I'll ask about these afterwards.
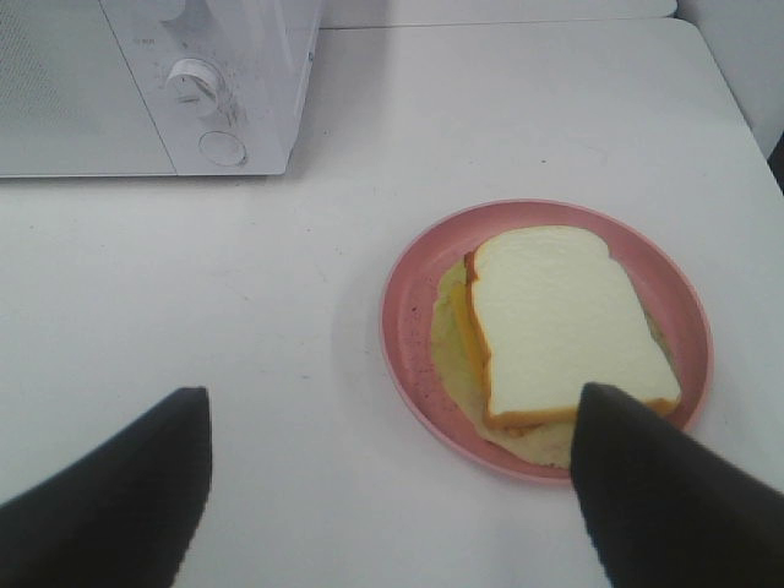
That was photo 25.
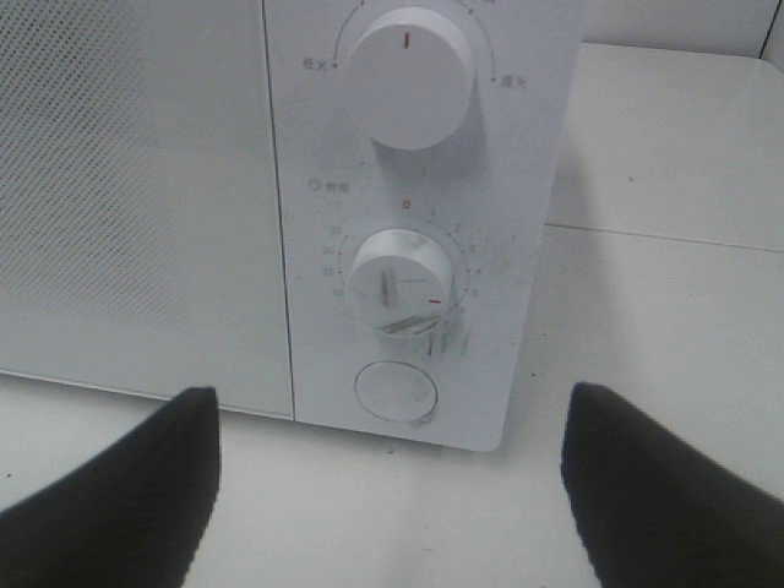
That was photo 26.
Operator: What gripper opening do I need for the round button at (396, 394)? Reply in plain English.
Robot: To grasp the round button at (396, 394), the gripper must open about 3.5 cm.
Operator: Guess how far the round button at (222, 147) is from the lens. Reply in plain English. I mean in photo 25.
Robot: The distance from the camera to the round button at (222, 147) is 48.9 cm.
